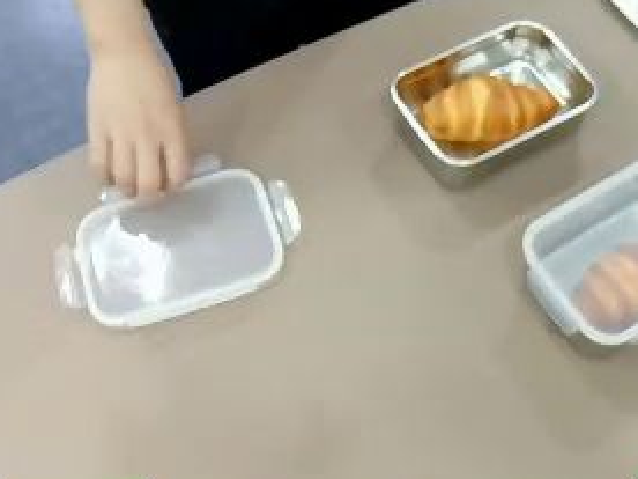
Suppose the fingers open to 10 centimetres. Is the bread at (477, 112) narrow enough to slip between them? Answer in JSON.
Answer:
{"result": true}
Hey, the place where the container at (523, 49) is: how would the bread at (477, 112) have to move to get there, in the camera's left/right, up/down and forward/back? Answer in centimetres. Use signs: + is right and down and forward. Answer in JSON.
Answer:
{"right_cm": 5.7, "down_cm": -8.1, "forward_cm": 6.7}
